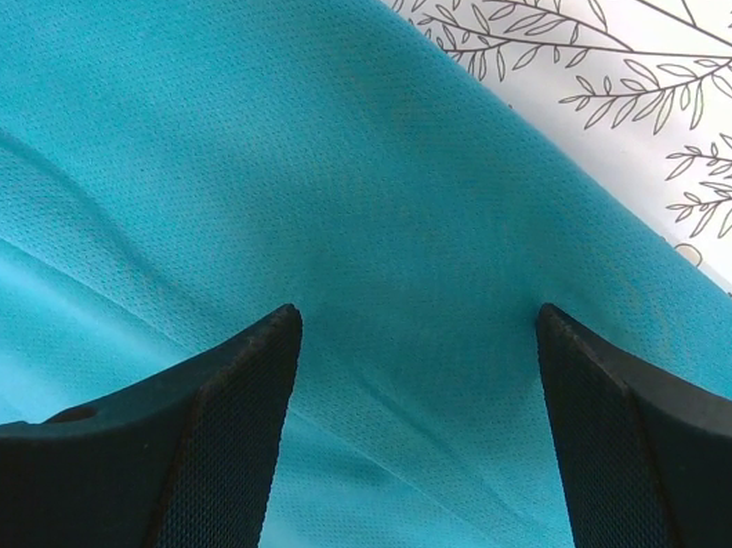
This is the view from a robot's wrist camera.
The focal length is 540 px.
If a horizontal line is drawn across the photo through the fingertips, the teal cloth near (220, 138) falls above it.
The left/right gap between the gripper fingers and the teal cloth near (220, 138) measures 5.3 cm to the left.
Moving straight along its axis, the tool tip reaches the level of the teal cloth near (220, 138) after 3.5 cm.
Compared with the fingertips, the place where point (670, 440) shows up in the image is lower.
